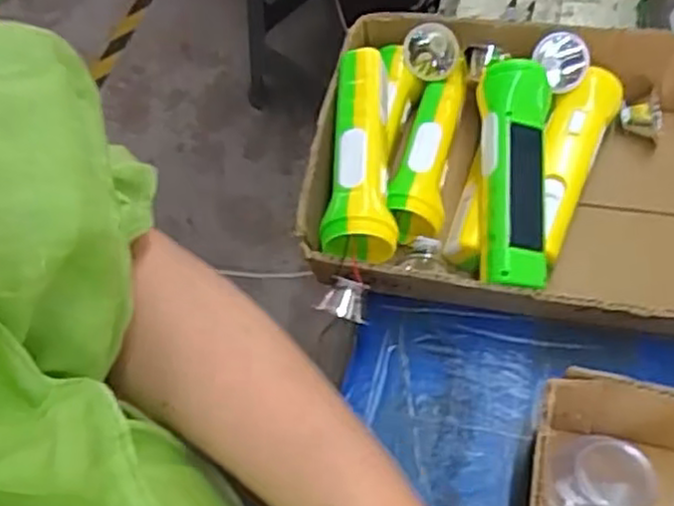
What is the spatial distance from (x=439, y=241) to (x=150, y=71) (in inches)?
59.41

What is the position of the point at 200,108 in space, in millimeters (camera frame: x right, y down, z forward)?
(-329, -350, 1762)

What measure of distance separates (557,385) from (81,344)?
0.27m

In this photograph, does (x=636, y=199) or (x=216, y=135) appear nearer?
(x=636, y=199)

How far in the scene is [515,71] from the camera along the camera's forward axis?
20.34 inches

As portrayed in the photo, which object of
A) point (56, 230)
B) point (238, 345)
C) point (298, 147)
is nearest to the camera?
point (56, 230)

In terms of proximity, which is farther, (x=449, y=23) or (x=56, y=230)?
(x=449, y=23)

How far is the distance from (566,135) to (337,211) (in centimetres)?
20.4

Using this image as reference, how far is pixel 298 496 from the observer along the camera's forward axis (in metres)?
0.28

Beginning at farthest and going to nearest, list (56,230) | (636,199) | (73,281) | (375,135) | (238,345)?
(636,199) → (375,135) → (238,345) → (73,281) → (56,230)

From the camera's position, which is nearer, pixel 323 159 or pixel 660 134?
pixel 323 159

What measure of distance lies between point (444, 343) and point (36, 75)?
1.149 ft

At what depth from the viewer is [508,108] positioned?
0.51 meters

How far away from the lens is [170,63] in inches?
73.09

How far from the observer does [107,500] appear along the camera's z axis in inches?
9.59

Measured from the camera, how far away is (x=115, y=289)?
0.875ft

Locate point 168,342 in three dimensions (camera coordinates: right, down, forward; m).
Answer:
(-0.073, 0.039, 0.315)

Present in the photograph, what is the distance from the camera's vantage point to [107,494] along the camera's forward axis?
244mm

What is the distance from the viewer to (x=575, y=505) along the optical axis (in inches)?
17.61

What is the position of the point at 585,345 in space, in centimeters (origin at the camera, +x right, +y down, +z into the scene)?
(17.7, 6.6, 51.5)

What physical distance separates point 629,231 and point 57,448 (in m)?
0.48

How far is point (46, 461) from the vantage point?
0.695 ft

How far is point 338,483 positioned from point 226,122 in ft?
4.99
